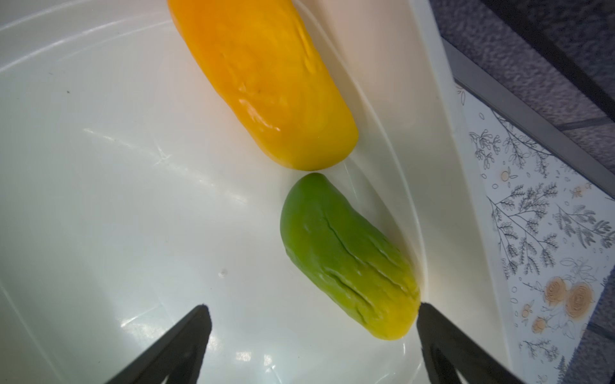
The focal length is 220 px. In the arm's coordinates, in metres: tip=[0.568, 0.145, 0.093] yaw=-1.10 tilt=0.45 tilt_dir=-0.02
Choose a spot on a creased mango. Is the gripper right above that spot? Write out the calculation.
Creased mango: pixel (346, 263)
Going straight down, the gripper lands at: (292, 260)
Error right in the picture ≈ 0.024 m
Error up in the picture ≈ 0.012 m
Picture right, in the arm's axes = (cos(yaw), sin(yaw)) = (cos(-1.10), sin(-1.10)) = (0.454, -0.891)
Picture up, in the arm's axes = (-sin(yaw), cos(yaw)) = (0.891, 0.454)
Move = error right × picture right + error up × picture up = 0.024 × (0.454, -0.891) + 0.012 × (0.891, 0.454) = (0.022, -0.016) m
Target = tip + move = (0.568, 0.145) + (0.022, -0.016) = (0.590, 0.129) m
Length of the move = √(0.022² + (-0.016)²) = 0.027 m
Lined up (within 0.02 m)? 0.027 ≥ 0.02, so no
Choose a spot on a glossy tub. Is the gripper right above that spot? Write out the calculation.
Glossy tub: pixel (100, 167)
Going straight down, the gripper lands at: (292, 260)
Error right in the picture ≈ -0.118 m
Error up in the picture ≈ 0.062 m
Picture right, in the arm's axes = (cos(yaw), sin(yaw)) = (cos(-1.10), sin(-1.10)) = (0.454, -0.891)
Picture up, in the arm's axes = (-sin(yaw), cos(yaw)) = (0.891, 0.454)
Move = error right × picture right + error up × picture up = -0.118 × (0.454, -0.891) + 0.062 × (0.891, 0.454) = (0.002, 0.133) m
Target = tip + move = (0.568, 0.145) + (0.002, 0.133) = (0.570, 0.278) m
Length of the move = √(0.002² + 0.133²) = 0.133 m
Lined up (within 0.02 m)? 0.133 ≥ 0.02, so no
